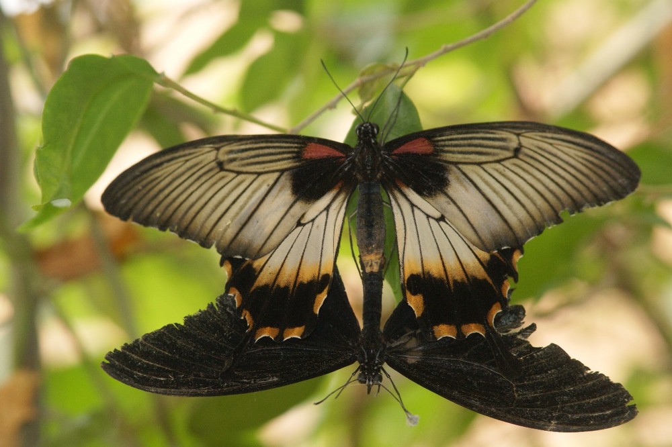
gripper aperture needed for the green leaf at (401, 126)? A rough figure will do.
about 2 cm
If you measured the longest edge of the green leaf at (401, 126) and of the mating butterfly pair at (433, 247), which would be greater?
the mating butterfly pair
depth from camera for the mating butterfly pair at (433, 247)
A rough figure will do.
about 27 cm
What's the depth to the green leaf at (401, 126)? A rough figure will do.
about 26 cm
